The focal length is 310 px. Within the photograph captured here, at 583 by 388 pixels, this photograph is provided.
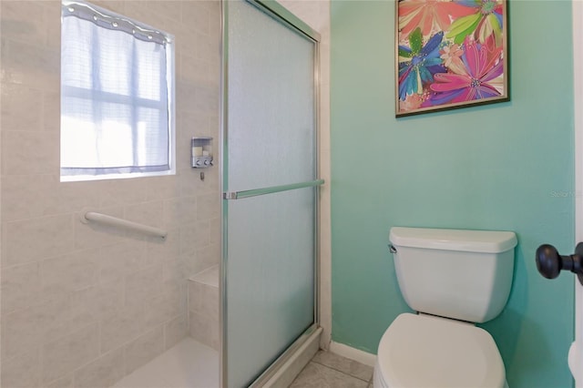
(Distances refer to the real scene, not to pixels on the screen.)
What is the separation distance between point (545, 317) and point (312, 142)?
1276 millimetres

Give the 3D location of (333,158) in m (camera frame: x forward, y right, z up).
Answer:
(1.72, 0.23, 0.19)

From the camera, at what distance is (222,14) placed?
1102 mm

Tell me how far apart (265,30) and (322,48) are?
48 centimetres

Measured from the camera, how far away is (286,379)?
1479mm

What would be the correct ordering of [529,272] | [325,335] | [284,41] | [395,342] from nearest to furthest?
[395,342]
[529,272]
[284,41]
[325,335]

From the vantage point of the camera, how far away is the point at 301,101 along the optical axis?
1.63 metres

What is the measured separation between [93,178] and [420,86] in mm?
1626

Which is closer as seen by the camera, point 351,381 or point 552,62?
point 552,62

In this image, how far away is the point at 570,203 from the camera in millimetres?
1187

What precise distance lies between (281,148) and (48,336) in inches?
52.1

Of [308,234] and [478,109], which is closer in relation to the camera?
[478,109]

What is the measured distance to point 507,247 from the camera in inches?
46.9

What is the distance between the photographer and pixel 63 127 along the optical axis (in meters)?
1.43

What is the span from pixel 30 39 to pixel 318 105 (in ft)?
4.33

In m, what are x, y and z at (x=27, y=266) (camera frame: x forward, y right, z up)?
(1.31, -1.10, -0.30)

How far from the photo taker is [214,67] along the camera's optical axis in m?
2.19

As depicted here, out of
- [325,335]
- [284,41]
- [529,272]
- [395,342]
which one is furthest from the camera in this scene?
[325,335]

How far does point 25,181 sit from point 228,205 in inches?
34.7

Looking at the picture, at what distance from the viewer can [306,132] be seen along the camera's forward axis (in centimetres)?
168

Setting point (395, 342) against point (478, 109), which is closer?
point (395, 342)

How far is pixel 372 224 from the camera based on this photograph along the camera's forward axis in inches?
63.2

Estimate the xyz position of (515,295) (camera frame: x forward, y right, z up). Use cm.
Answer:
(129, 92, -42)
